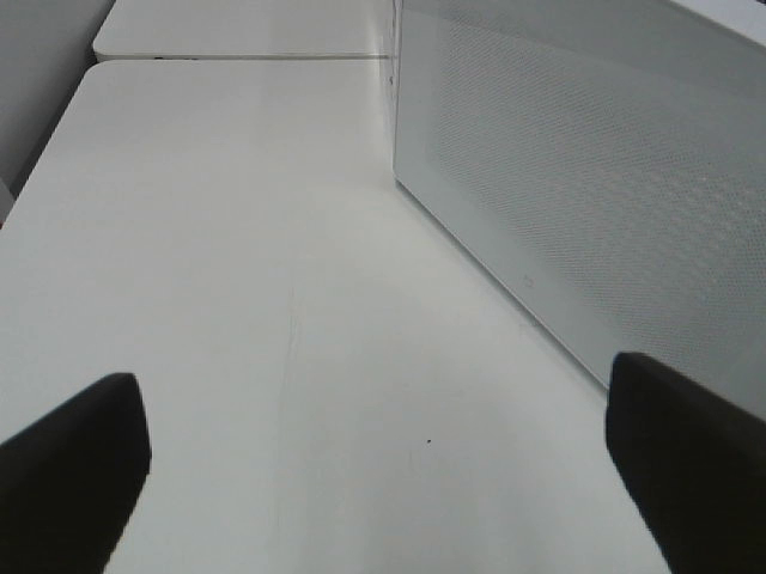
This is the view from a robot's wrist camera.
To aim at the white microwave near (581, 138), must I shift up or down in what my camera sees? Go up.
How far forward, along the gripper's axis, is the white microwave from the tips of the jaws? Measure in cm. Estimated 22.8 cm.
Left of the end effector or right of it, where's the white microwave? Right.
